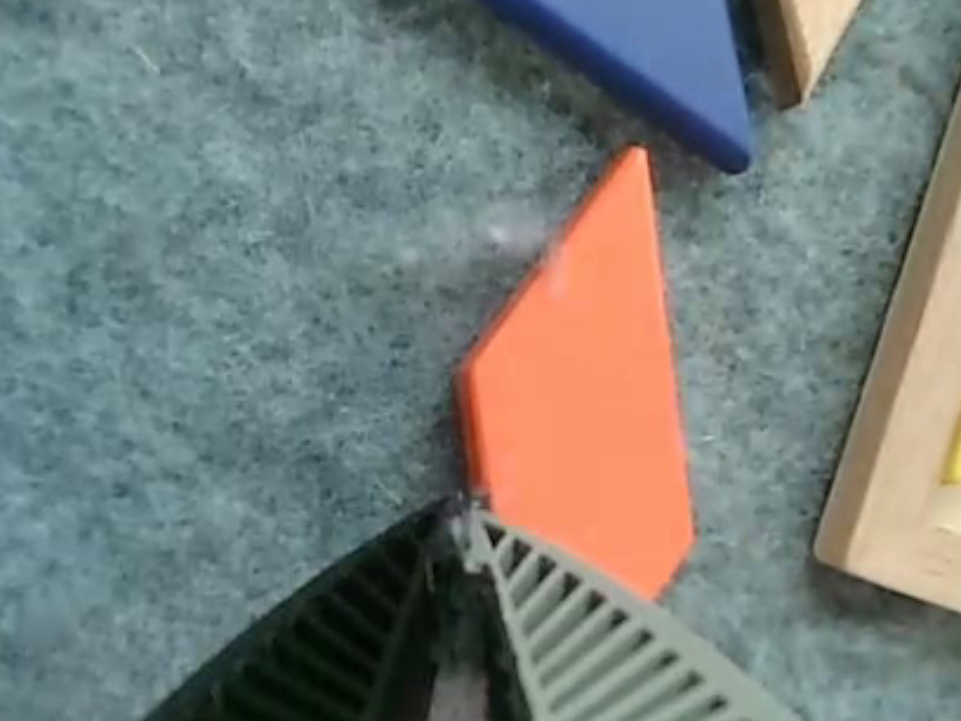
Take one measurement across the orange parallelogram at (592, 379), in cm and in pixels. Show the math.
Physical span ≈ 2.6 cm
Edges: (454, 397), (674, 369)
Apparent span = √((674 − 454)² + (397 − 369)²) = 222 px
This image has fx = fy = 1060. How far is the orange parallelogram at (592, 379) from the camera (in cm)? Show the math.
Distance from the camera = focal length × physical span / apparent span = 1060 × 2.6 / 222 = 12.4 cm
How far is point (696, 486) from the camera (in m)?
0.14
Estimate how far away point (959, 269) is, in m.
0.13
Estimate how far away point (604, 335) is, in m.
0.12
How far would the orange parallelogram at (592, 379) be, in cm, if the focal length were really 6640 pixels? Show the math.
Distance from the camera = focal length × physical span / apparent span = 6640 × 2.6 / 222 = 77.8 cm
